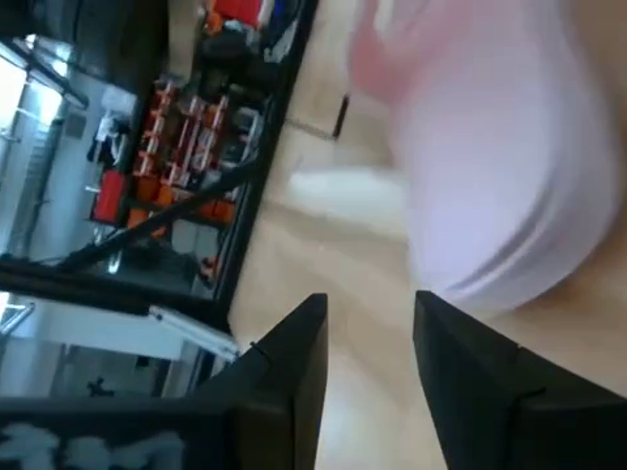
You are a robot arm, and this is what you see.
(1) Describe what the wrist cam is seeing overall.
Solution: Two black gripper fingers point at a light wood-toned tabletop with a blurry pale pink object close to the camera and a white item beside it. Past the dark table edge there's a cluttered background with red and orange items and black frame bars. The view is tilted.
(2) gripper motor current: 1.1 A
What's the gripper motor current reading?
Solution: The gripper motor current is 1.1 A.
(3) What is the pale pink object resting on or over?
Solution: It's on or just over the light wood-toned tabletop.
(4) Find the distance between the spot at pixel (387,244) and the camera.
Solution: 8.9 inches
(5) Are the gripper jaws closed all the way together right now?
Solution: No, there's a clear gap between the two jaws.
